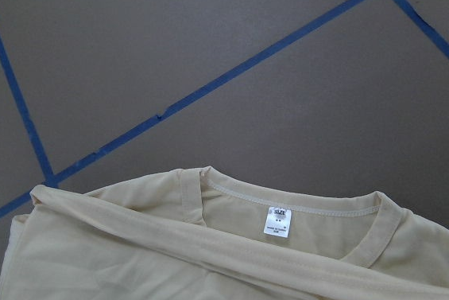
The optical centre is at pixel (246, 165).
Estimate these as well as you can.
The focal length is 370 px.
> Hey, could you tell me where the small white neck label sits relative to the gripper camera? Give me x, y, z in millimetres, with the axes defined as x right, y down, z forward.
(28, 48, 320)
